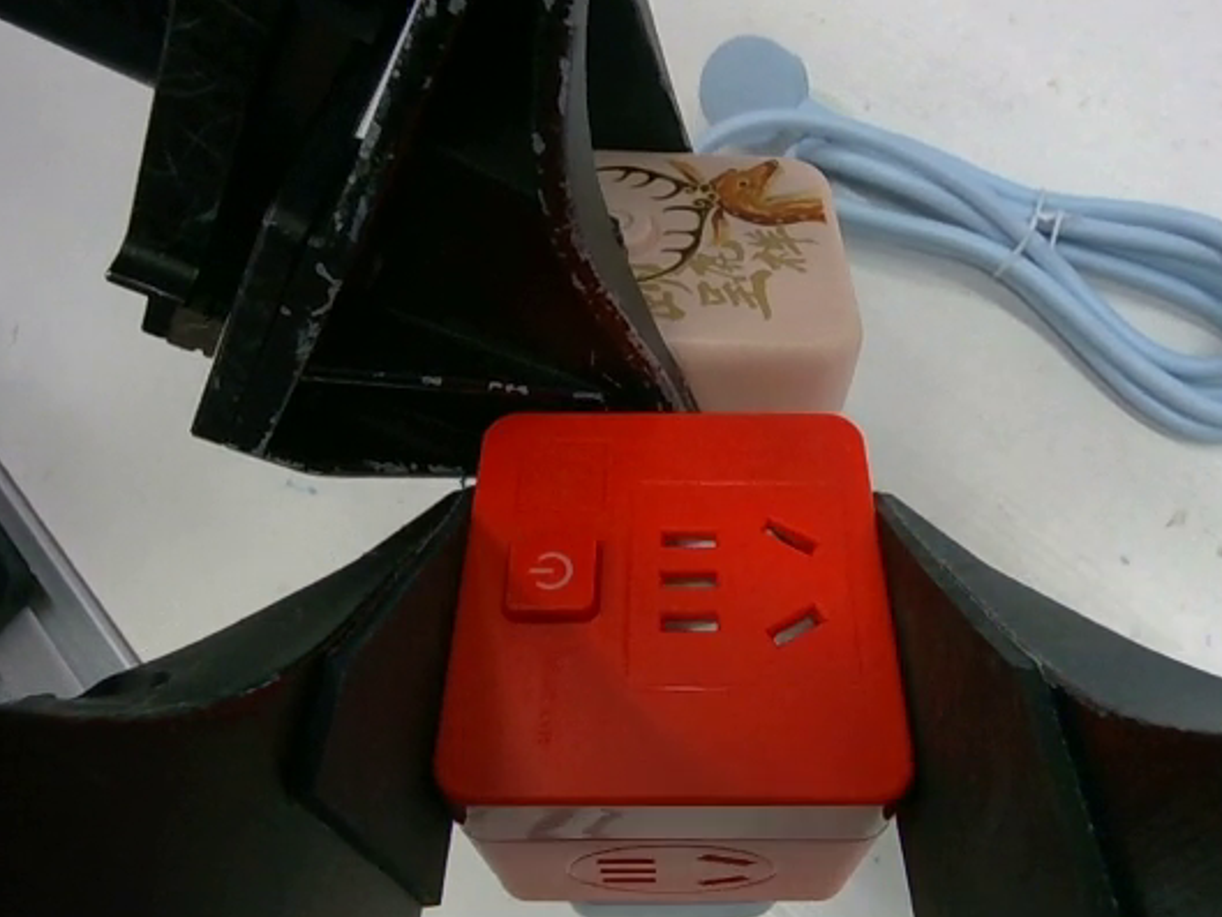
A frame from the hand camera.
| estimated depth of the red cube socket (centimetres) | 11 |
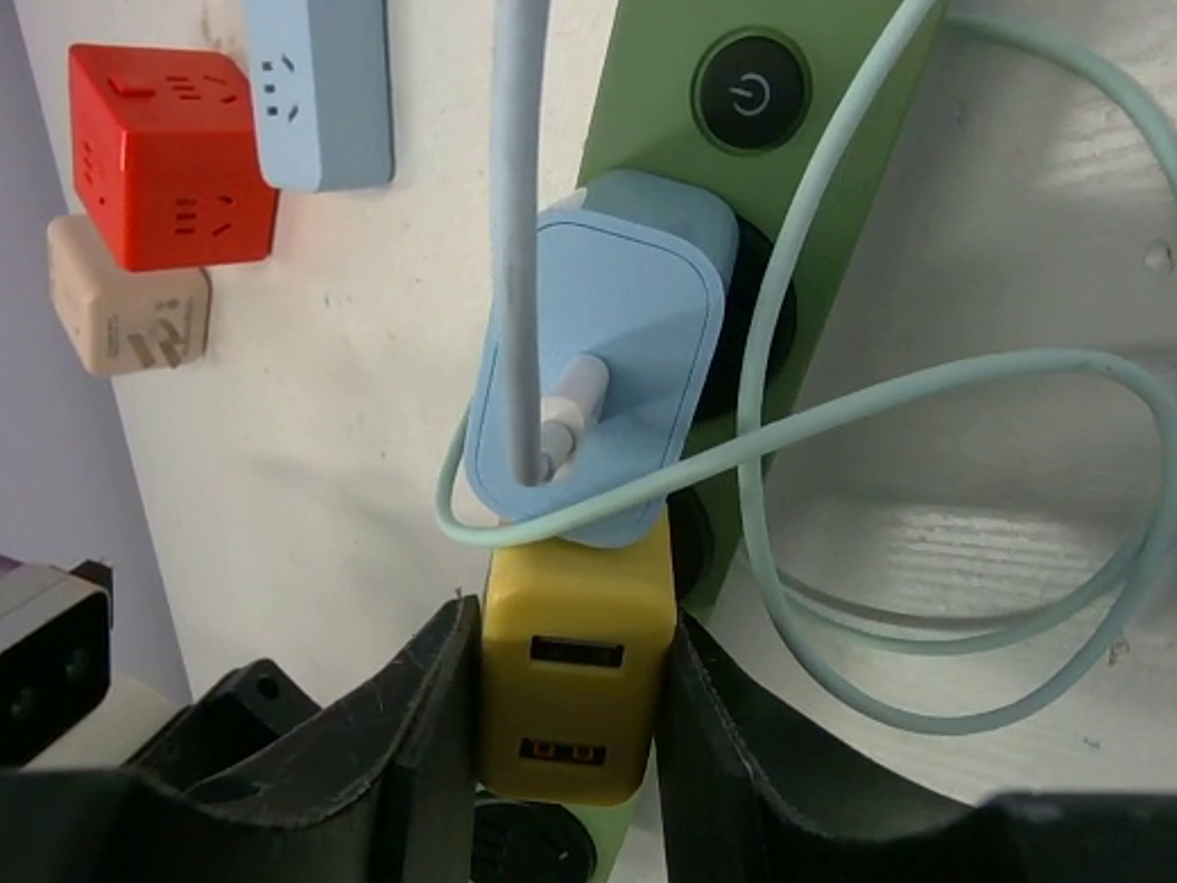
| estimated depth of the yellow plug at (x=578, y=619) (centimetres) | 12 |
